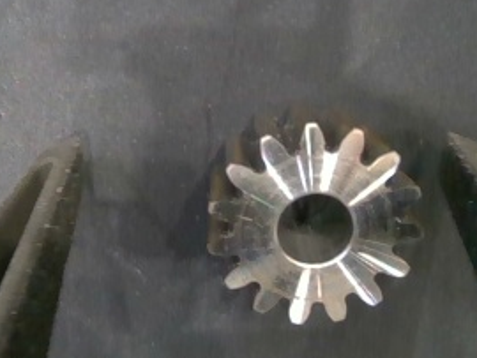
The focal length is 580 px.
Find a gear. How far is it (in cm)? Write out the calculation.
Position in the image: (315, 221)
Edge pixels: (225, 223), (412, 223)
Apparent size = 412 − 225 = 187 px
Actual size ≈ 3.8 cm
Depth = focal length × actual size / apparent size = 580 × 3.8 / 187 = 11.8 cm
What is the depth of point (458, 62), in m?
0.124
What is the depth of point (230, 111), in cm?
12.8
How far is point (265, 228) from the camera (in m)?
0.116
